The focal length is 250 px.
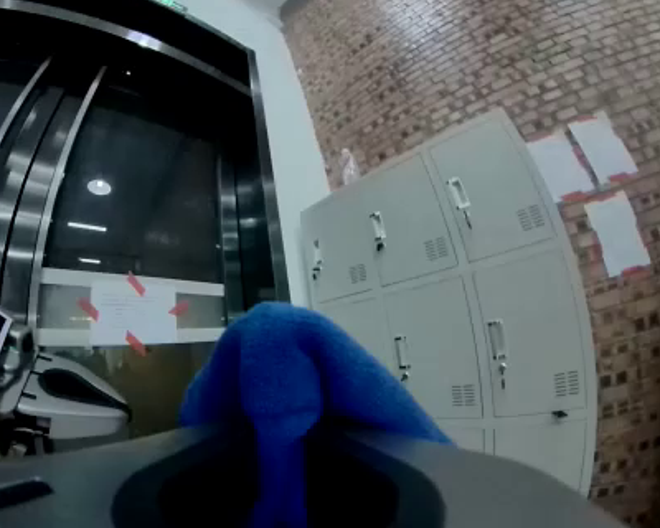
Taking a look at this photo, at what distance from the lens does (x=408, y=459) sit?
0.199 ft

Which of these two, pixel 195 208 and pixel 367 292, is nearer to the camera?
pixel 367 292

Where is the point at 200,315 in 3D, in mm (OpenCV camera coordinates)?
(-498, 196, 861)

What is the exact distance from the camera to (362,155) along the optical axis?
1501 millimetres

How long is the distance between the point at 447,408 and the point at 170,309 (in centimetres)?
98.6

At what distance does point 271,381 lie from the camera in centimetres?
7.7

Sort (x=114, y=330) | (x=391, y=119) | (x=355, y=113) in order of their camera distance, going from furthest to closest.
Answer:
1. (x=355, y=113)
2. (x=391, y=119)
3. (x=114, y=330)

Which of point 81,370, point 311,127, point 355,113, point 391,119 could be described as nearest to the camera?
point 81,370

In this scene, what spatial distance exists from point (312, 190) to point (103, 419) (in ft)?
4.670

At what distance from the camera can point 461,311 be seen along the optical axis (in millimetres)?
698

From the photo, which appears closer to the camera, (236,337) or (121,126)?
(236,337)

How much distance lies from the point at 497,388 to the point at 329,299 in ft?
2.119

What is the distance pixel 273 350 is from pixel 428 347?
30.03 inches

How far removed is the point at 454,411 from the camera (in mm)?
643

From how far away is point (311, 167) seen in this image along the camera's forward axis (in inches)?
60.02

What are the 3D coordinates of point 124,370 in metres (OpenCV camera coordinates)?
(-0.649, 0.332, 0.580)

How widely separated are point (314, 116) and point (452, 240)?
1.566m

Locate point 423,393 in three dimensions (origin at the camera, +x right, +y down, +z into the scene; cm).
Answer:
(30.3, 39.2, 71.0)

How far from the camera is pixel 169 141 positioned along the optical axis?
1011 mm

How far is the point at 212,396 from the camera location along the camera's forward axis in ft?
0.284

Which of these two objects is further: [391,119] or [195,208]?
[391,119]

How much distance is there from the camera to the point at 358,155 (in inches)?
59.73

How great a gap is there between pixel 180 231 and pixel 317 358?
3.414 ft
